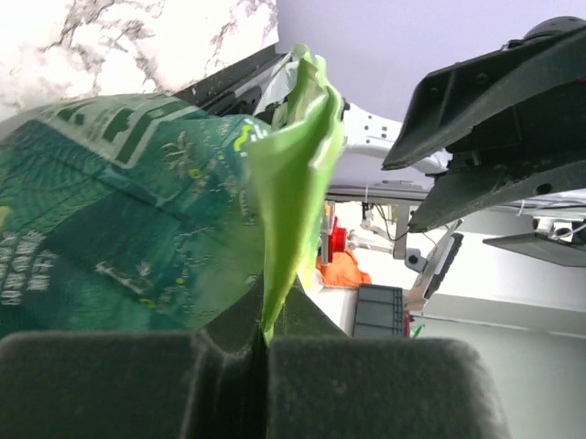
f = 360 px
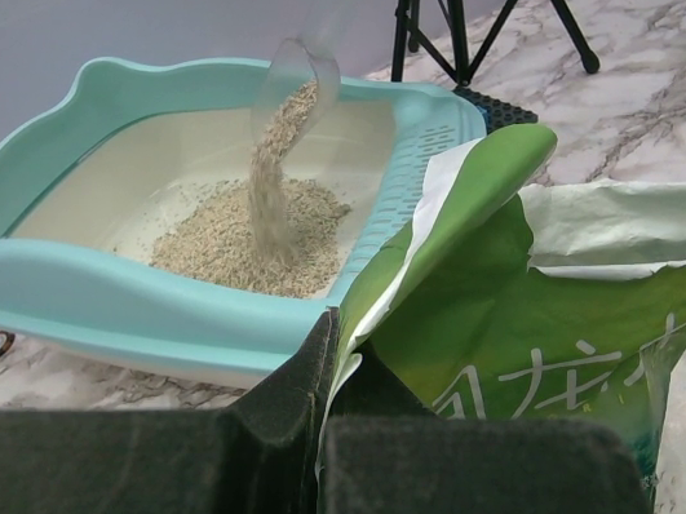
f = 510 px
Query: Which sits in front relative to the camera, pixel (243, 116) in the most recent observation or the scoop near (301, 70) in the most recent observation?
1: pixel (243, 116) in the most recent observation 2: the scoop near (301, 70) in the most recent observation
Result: 2
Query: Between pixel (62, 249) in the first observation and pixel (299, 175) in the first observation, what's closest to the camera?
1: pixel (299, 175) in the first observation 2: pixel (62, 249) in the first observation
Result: 1
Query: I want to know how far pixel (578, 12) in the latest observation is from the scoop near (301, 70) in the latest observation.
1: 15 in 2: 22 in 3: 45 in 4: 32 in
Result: 2
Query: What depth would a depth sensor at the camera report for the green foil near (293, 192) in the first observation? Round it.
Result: 3 in
